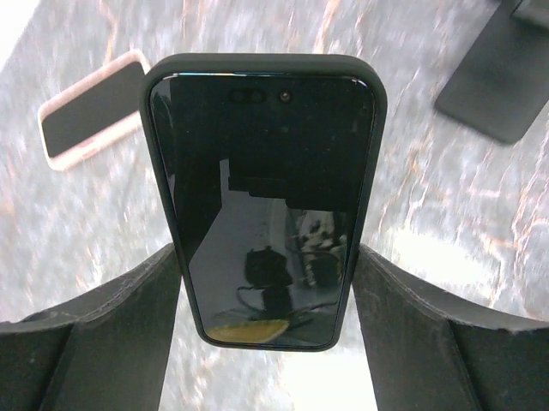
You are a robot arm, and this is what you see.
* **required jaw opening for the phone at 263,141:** 0.074 meters.
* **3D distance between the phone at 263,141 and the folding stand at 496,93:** 0.246 meters.
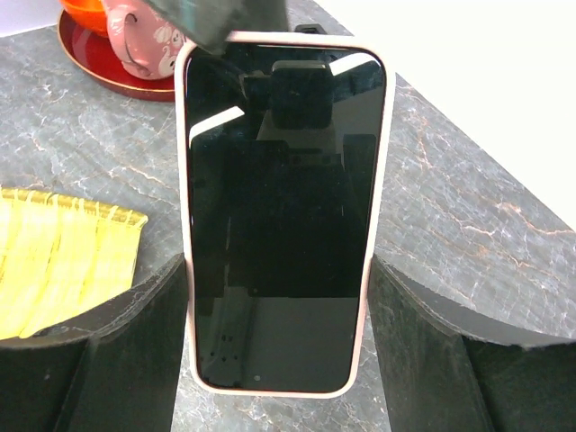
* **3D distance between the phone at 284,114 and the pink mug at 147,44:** 0.397 meters.
